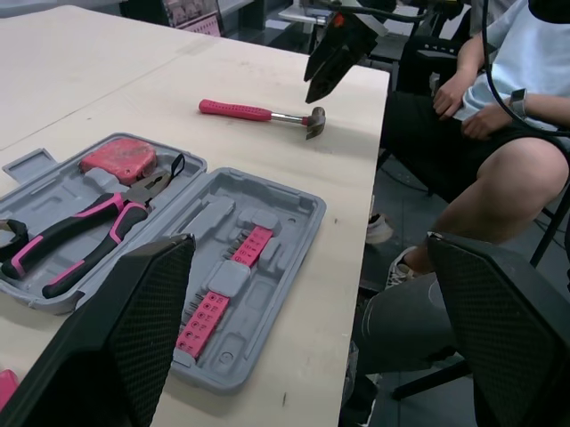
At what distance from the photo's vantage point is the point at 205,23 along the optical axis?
1.119 metres

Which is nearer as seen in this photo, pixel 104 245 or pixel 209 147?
pixel 104 245

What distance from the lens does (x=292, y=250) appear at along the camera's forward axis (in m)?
0.283

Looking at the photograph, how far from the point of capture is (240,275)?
0.249 m

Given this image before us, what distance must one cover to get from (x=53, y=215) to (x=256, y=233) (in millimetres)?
168

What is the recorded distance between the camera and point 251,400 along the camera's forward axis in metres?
0.203

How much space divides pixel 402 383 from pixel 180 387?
87.8 cm

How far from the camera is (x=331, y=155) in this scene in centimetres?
43.0

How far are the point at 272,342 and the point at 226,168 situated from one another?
18.6 cm

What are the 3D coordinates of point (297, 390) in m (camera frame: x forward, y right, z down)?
(0.211, 0.009, 0.108)

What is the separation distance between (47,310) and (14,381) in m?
0.046

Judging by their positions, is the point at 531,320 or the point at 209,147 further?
the point at 209,147

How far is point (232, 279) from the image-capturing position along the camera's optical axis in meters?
0.246

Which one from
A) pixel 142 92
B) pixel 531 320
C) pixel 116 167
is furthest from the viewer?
pixel 142 92

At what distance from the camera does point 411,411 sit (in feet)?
2.831

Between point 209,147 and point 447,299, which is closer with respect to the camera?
point 447,299

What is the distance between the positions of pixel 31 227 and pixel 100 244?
6.4 cm

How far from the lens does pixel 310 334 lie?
240 mm

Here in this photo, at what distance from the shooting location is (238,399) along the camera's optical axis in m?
0.202

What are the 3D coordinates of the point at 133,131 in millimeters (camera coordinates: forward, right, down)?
(433, -184, -101)

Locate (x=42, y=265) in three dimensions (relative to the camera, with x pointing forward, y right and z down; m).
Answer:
(0.250, -0.172, 0.038)

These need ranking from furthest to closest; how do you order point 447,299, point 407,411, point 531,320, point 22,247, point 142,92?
point 407,411
point 142,92
point 22,247
point 447,299
point 531,320
